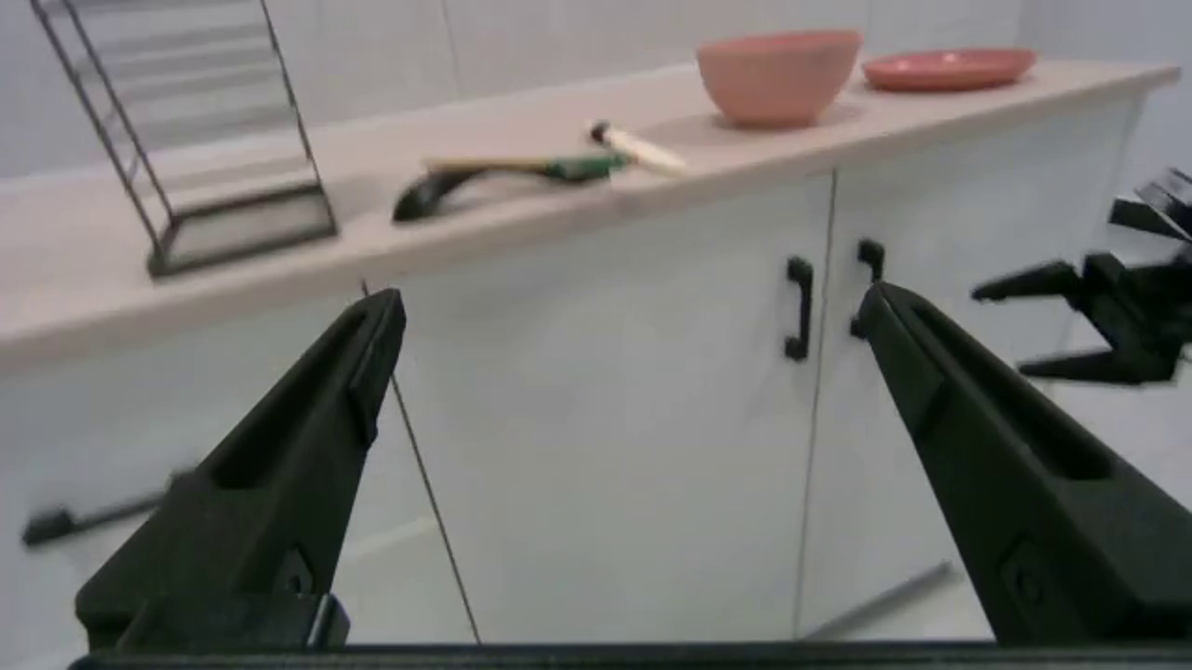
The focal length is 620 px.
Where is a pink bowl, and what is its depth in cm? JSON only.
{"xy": [775, 75], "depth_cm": 52.5}
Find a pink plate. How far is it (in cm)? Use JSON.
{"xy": [961, 67], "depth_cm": 65.4}
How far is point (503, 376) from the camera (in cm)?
48.4
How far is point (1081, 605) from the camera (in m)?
0.071
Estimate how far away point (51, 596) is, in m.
0.428
